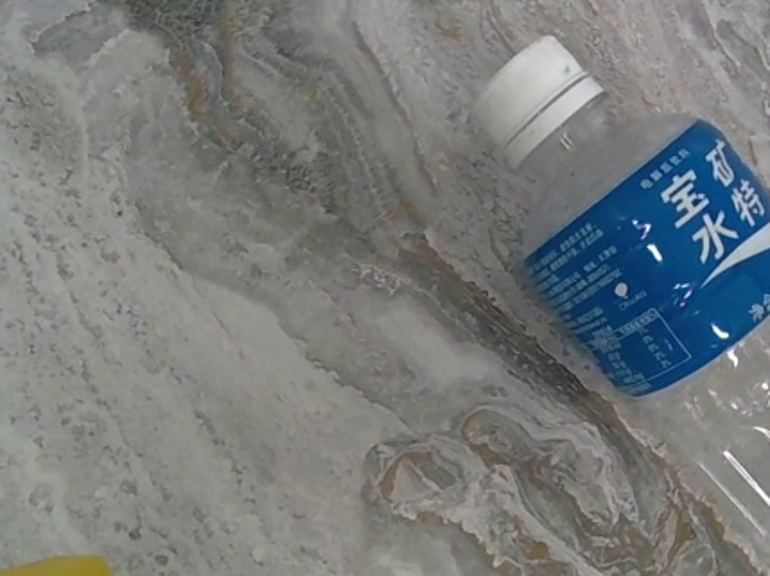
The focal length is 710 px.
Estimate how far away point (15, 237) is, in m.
0.161
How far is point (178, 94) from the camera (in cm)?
18.6
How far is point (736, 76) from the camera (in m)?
0.278
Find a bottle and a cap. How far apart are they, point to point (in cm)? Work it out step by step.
Bottle: at (659, 250), depth ~ 16.3 cm
Cap: at (541, 88), depth ~ 17.7 cm
Gap in the image plane ~ 4.9 cm
Depth gap = 17.7 - 16.3 = 1.4 cm
Distance = sqrt(gap in the image plane**2 + depth gap**2) = sqrt(4.9**2 + 1.4**2) = 5.1 cm
